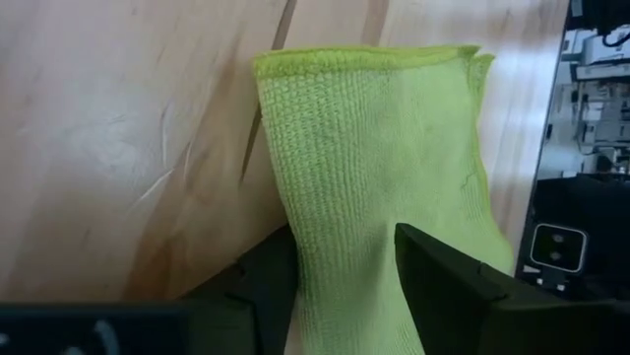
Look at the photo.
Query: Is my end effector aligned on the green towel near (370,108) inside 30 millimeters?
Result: no
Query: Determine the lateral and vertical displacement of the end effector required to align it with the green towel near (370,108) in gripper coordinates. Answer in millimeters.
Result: right 7 millimeters; up 42 millimeters
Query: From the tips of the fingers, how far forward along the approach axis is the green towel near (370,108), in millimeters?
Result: around 7 millimeters
